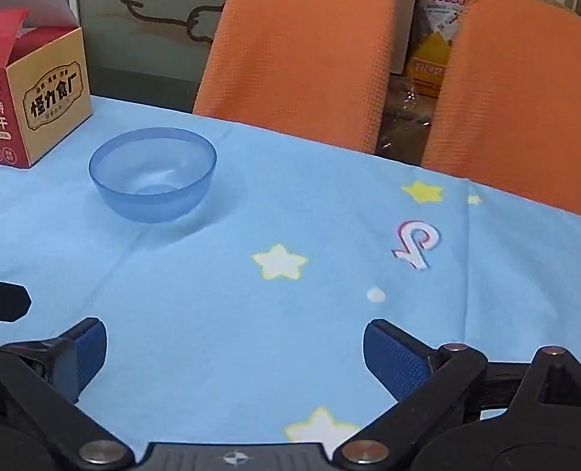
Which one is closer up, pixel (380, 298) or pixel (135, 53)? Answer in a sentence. That would be pixel (380, 298).
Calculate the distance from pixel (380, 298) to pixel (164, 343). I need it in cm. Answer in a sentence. It comes to 14.4 cm.
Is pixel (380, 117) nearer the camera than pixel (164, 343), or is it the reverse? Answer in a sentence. Pixel (164, 343) is nearer.
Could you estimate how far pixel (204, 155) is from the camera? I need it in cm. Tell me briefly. Estimated at 35.6 cm.
